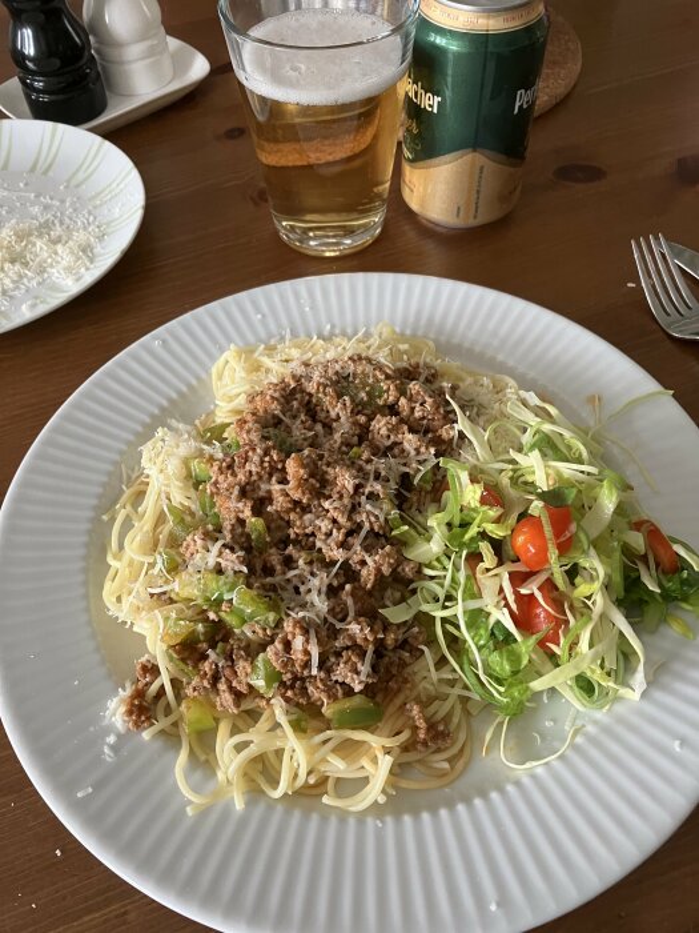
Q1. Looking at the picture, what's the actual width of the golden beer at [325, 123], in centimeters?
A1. Around 6.6 cm

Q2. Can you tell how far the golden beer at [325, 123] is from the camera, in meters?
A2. Around 0.543 m

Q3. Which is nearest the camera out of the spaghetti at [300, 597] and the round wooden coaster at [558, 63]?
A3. The spaghetti

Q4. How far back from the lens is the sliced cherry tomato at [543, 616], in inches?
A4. Around 17.4 in

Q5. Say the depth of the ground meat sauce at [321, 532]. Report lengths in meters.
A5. Around 0.456 m

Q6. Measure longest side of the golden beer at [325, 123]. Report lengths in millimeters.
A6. Around 108 mm

